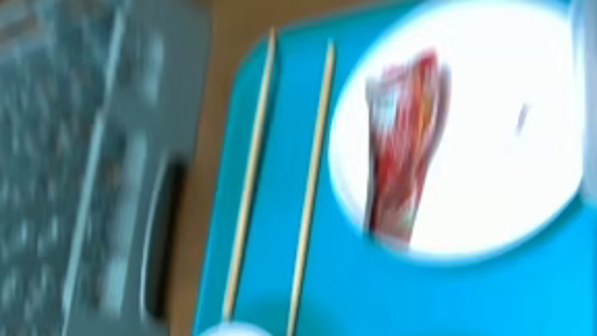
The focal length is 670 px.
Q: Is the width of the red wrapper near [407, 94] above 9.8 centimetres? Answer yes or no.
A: No
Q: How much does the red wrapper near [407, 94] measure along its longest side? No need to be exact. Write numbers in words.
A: Thirteen centimetres
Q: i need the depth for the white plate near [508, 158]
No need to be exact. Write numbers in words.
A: Forty-three centimetres
